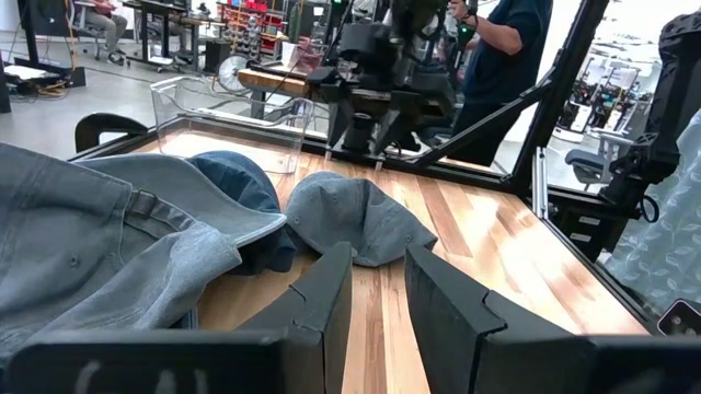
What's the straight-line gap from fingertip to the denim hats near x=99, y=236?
About 10.5 inches straight-line.
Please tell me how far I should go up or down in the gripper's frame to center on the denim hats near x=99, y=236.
Go 2.6 inches down.
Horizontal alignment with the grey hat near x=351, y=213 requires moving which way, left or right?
Confirmed: left.
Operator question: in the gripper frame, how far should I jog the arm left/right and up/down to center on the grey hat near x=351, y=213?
It's 0.5 inches left and 4.2 inches down in the gripper's frame.
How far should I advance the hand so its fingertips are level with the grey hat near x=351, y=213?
Something like 11.9 inches.
